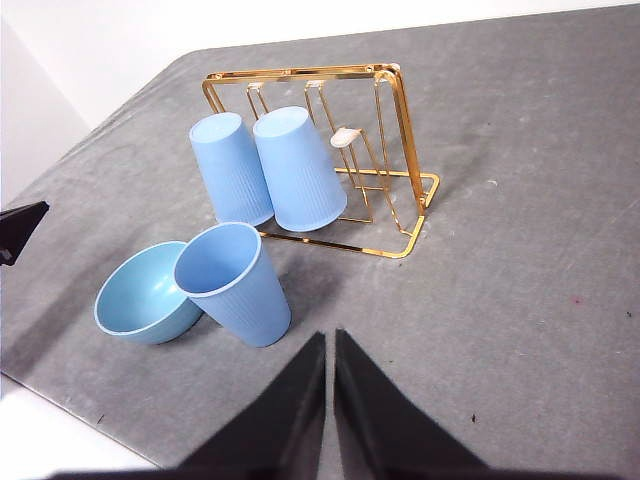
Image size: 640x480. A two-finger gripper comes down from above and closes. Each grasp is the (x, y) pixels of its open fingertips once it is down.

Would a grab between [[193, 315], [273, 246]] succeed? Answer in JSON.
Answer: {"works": true}

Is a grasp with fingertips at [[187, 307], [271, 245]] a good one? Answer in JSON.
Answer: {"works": true}

